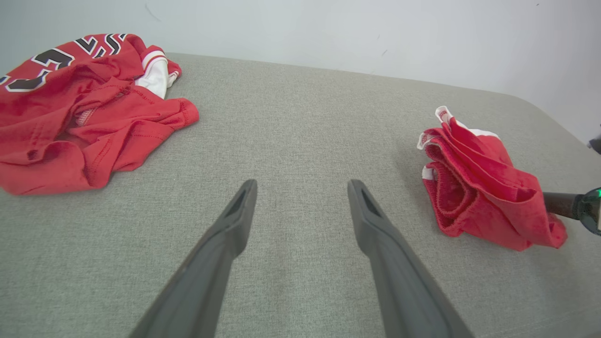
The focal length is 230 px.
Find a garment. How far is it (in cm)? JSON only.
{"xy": [485, 194], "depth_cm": 19.7}
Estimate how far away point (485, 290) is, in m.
0.214
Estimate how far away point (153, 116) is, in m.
0.244
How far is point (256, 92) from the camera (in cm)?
33.8
